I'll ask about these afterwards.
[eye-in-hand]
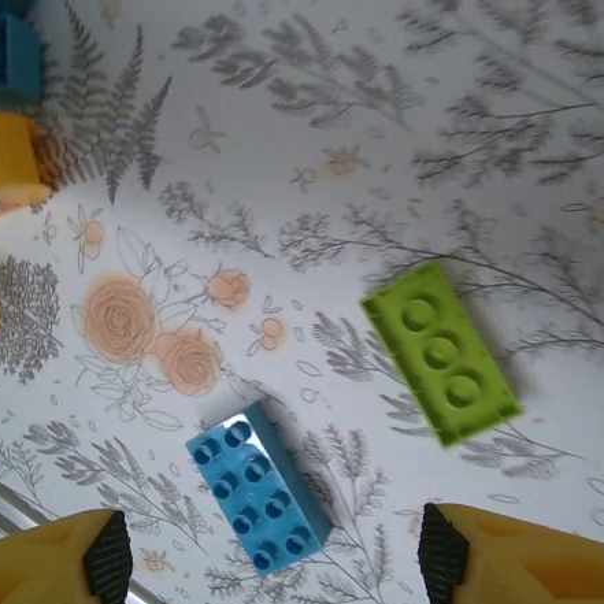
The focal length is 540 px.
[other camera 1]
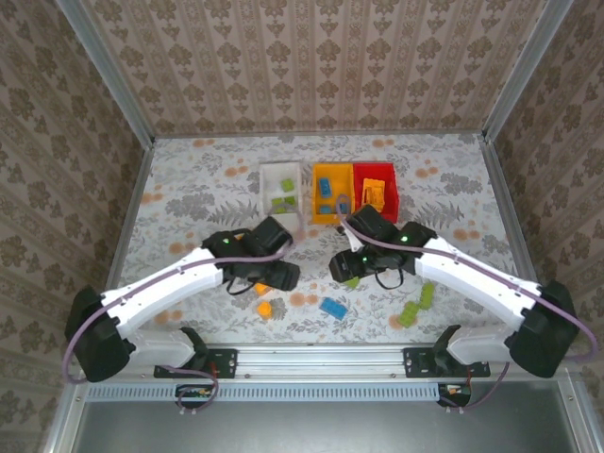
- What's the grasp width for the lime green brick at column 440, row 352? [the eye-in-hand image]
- 3.1 centimeters.
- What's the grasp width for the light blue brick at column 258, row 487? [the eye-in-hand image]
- 3.6 centimeters.
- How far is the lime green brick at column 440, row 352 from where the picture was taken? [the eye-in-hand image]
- 19.8 centimeters.
